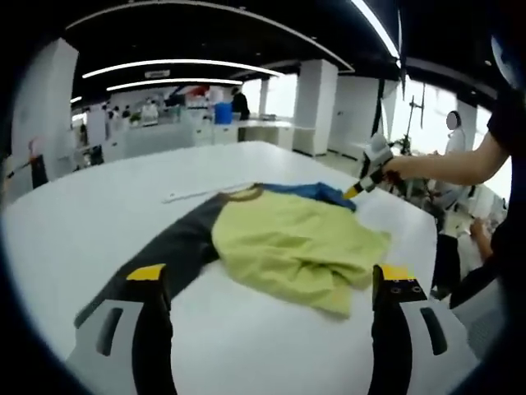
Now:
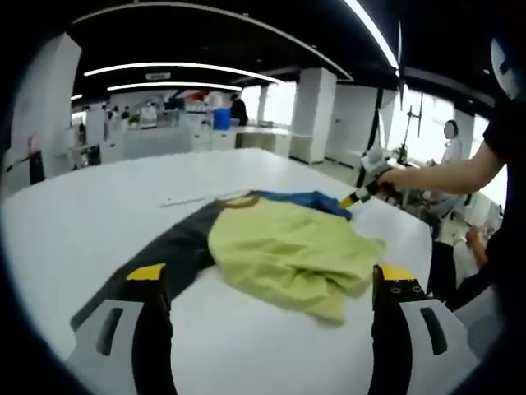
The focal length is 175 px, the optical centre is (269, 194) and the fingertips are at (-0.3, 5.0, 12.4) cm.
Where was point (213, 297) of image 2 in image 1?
[217, 292]
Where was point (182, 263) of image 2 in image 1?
[186, 259]
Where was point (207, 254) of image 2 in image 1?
[211, 249]
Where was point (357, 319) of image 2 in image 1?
[362, 312]
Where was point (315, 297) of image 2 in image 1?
[320, 290]
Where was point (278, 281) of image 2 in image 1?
[283, 274]
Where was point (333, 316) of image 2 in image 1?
[339, 310]
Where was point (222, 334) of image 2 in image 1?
[226, 330]
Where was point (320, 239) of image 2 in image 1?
[324, 232]
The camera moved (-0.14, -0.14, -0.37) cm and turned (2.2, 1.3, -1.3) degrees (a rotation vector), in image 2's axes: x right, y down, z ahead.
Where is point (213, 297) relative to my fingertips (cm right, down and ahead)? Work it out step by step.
In image 1: (217, 292)
Lens distortion: too large to triangulate
Depth by eye ~ 21.3 cm
Right of the camera ~ -8.3 cm
Down from the camera ~ 15.0 cm
Offset = (right, down, depth) - fingertips = (-8.3, 15.0, 21.3) - (-0.3, 5.0, 12.4) = (-8.0, 10.0, 8.9) cm
Would closing now pinch that exact spot? no
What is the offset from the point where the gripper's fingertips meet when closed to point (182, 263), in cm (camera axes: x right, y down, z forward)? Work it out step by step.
In image 1: (186, 259)
Lens distortion: too large to triangulate
Depth by eye ~ 24.5 cm
Right of the camera ~ -14.5 cm
Down from the camera ~ 11.4 cm
Offset = (right, down, depth) - fingertips = (-14.5, 11.4, 24.5) - (-0.3, 5.0, 12.4) = (-14.2, 6.4, 12.1) cm
Would closing now pinch that exact spot? no
